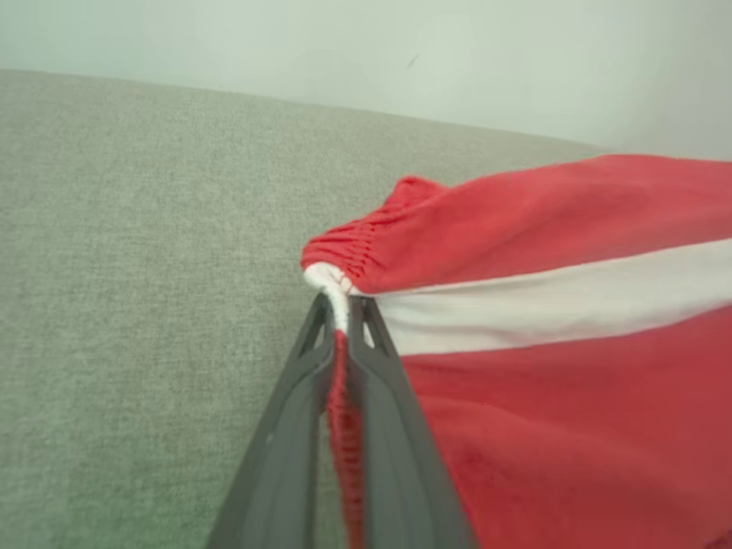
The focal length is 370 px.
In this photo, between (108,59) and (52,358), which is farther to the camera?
(108,59)

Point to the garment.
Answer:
(595, 304)

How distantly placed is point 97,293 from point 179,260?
3.2 cm

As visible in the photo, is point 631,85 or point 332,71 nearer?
point 332,71

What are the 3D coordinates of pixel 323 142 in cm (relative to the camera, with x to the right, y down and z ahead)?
(-2.7, -8.5, 24.1)

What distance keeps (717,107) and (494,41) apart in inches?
17.58

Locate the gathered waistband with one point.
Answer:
(338, 283)

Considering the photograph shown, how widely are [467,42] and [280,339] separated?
485 mm

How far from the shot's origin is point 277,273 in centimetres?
15.6

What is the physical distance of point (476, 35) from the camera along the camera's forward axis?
0.47 metres

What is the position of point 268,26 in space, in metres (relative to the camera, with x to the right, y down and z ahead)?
(-0.108, -0.276, 0.408)

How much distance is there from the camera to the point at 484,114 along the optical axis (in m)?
0.55

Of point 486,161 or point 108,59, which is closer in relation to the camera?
point 486,161

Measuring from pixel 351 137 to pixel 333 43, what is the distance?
0.26m

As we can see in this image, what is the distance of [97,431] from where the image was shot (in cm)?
10.2

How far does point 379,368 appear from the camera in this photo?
79 mm

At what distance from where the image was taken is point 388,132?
276mm

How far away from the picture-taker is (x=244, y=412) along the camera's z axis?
0.384 ft

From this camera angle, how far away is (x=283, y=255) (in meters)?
0.16
